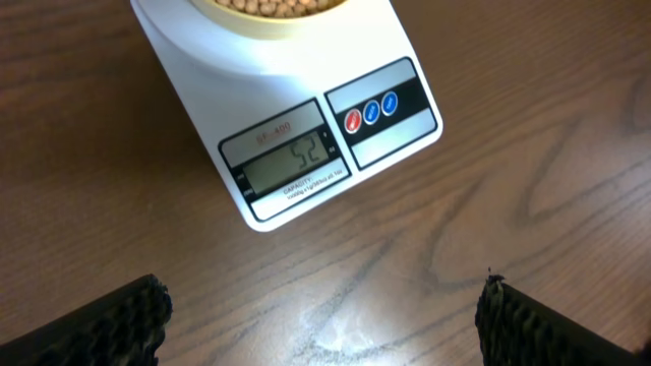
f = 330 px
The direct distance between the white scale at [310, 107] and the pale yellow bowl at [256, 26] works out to 0.06 m.
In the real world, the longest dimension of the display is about 0.05 m.
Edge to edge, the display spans 0.02 m.
